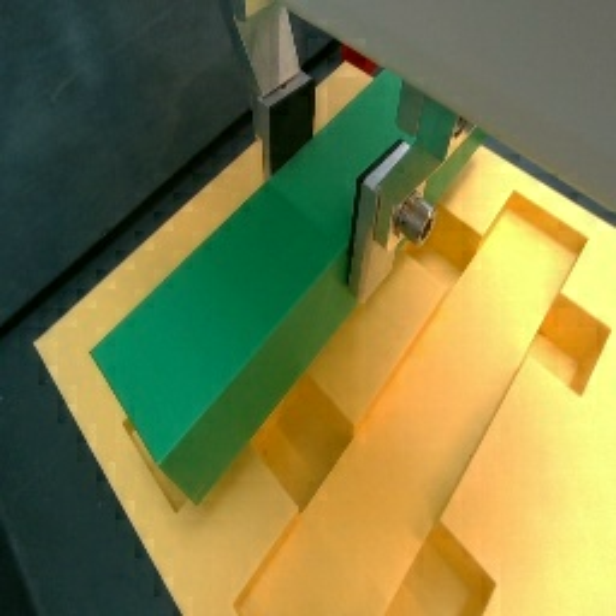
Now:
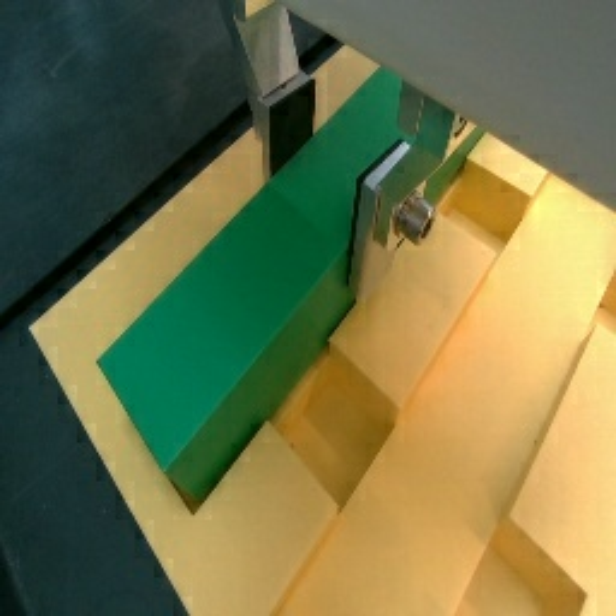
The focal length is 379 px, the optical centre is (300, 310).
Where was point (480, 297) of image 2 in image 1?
[432, 325]
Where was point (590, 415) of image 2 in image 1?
[514, 434]
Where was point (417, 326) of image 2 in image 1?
[374, 352]
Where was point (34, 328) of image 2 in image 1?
[36, 343]
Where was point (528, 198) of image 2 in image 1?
[480, 237]
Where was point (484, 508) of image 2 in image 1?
[423, 512]
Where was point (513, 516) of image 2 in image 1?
[443, 519]
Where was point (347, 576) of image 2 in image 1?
[305, 566]
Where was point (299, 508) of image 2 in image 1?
[266, 509]
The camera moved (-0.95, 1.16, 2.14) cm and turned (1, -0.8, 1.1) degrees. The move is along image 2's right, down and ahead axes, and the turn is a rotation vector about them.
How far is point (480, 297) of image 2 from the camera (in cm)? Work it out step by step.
Same point in image 1: (432, 325)
Lens distortion: small
With the camera's turn undone = (432, 325) rotated by (-1, 0.8, -1.1) degrees = (438, 329)
Parallax in x = 438 - 480 = -42 px
Pixels from centre = 438 - 300 = 138 px
Depth = (focal length * move right - pixels from centre * move ahead) / parallax = (379 * (-0.95) - 138 * 2.14) / (-42) = (-360.05 - 295.32) / (-42) = -655.37 / (-42) = 15.6 cm
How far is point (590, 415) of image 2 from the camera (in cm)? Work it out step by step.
Same point in image 1: (514, 434)
Lens distortion: small, but non-square pixels can throw off triangulation
Depth ≈ 12.5 cm
